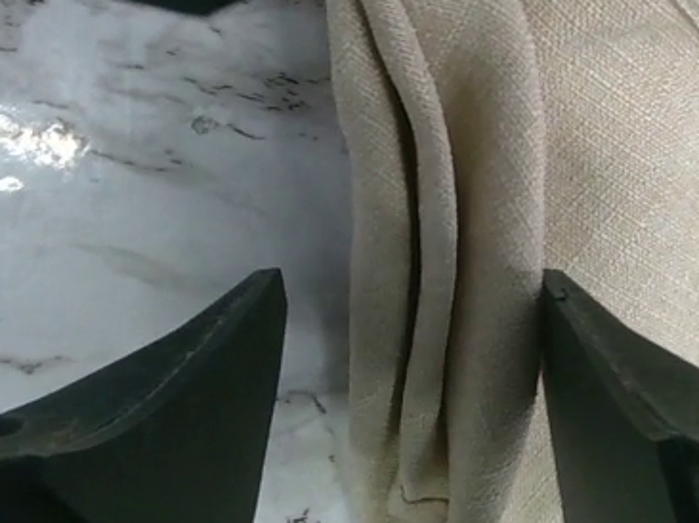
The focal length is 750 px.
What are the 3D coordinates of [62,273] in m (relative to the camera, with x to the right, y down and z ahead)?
(-0.055, 0.002, 0.153)

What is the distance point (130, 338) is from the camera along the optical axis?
16.0cm

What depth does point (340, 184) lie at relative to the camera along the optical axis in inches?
6.05

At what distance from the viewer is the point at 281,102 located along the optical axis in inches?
5.72

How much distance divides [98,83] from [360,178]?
0.165 feet

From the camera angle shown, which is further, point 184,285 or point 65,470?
point 184,285

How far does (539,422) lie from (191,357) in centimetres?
9.5

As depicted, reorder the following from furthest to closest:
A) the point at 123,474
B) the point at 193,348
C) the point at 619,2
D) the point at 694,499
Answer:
the point at 619,2 → the point at 193,348 → the point at 123,474 → the point at 694,499

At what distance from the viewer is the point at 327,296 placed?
164mm

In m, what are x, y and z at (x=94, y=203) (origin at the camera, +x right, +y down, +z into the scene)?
(-0.048, -0.011, 0.148)

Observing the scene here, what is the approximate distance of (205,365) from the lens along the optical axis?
0.104 metres

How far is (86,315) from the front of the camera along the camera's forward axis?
15.7 centimetres

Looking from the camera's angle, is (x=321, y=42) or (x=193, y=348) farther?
(x=321, y=42)

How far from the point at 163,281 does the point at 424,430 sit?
6.1 cm

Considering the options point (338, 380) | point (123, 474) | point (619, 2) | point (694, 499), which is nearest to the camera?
point (694, 499)

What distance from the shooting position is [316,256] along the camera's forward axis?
0.159 metres

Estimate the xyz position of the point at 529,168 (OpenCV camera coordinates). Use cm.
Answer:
(3.3, -1.7, 13.3)

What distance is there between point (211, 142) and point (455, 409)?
0.071 m

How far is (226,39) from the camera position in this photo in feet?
0.456

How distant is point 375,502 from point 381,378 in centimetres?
3.6

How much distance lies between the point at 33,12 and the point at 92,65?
0.042ft

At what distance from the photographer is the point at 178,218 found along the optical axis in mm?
152

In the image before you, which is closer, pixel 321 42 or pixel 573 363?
pixel 573 363
